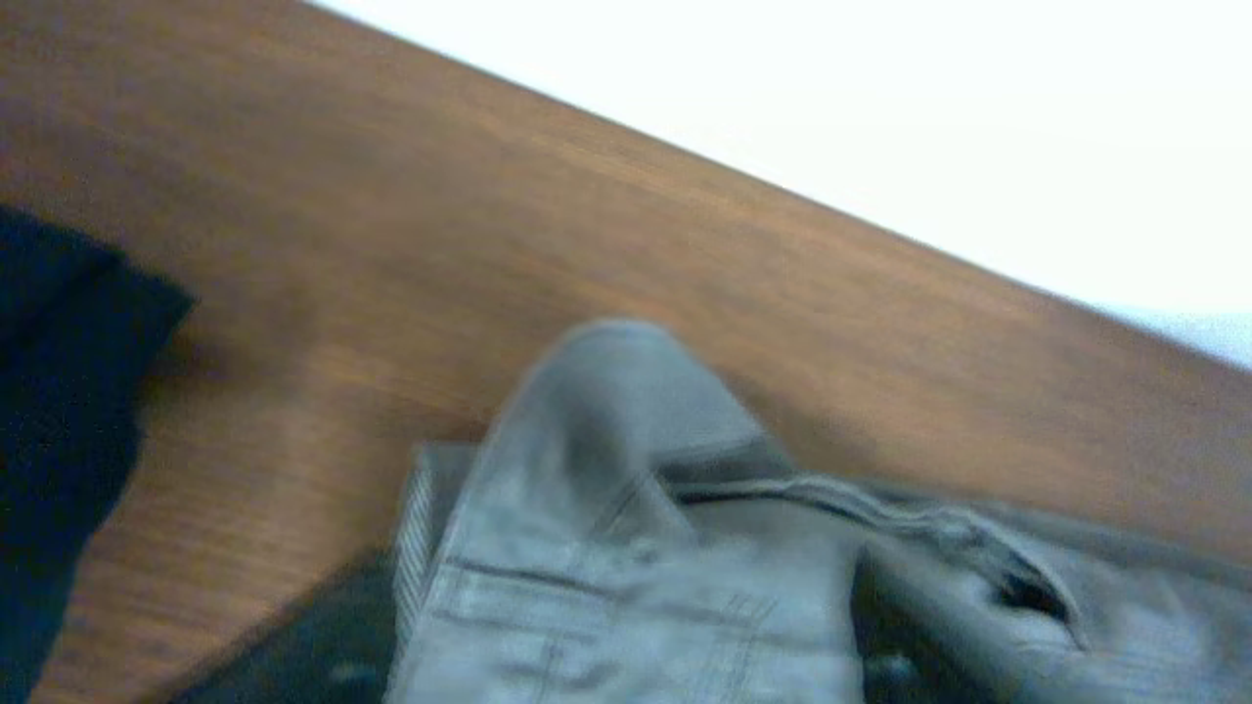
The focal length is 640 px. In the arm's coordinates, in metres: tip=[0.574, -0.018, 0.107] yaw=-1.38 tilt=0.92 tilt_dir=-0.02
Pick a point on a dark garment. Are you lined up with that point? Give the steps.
Dark garment: pixel (92, 313)
Spot straight below the gripper: (523, 610)
Offset right in the image ≈ -0.120 m
Offset up in the image ≈ 0.066 m
Image right, in the arm's axes = (cos(yaw), sin(yaw)) = (cos(-1.38), sin(-1.38)) = (0.190, -0.982)
Image up, in the arm's axes = (-sin(yaw), cos(yaw)) = (0.982, 0.190)
Move = offset right × image right + offset up × image up = -0.120 × (0.190, -0.982) + 0.066 × (0.982, 0.190) = (0.042, 0.130) m
New position = tip + move = (0.574, -0.018) + (0.042, 0.130) = (0.616, 0.112) m
Length of the move = √(0.042² + 0.130²) = 0.137 m
Lined up (within 0.02 m)? 0.137 ≥ 0.02, so no
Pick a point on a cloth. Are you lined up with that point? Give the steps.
Cloth: pixel (636, 566)
Spot straight below the gripper: (523, 610)
Offset right in the image ≈ 0.034 m
Offset up in the image ≈ 0.014 m
Image right, in the arm's axes = (cos(yaw), sin(yaw)) = (cos(-1.38), sin(-1.38)) = (0.190, -0.982)
Image up, in the arm's axes = (-sin(yaw), cos(yaw)) = (0.982, 0.190)
Move = offset right × image right + offset up × image up = 0.034 × (0.190, -0.982) + 0.014 × (0.982, 0.190) = (0.020, -0.031) m
New position = tip + move = (0.574, -0.018) + (0.020, -0.031) = (0.594, -0.049) m
Length of the move = √(0.020² + (-0.031)²) = 0.037 m
Lined up (within 0.02 m)? 0.037 ≥ 0.02, so no
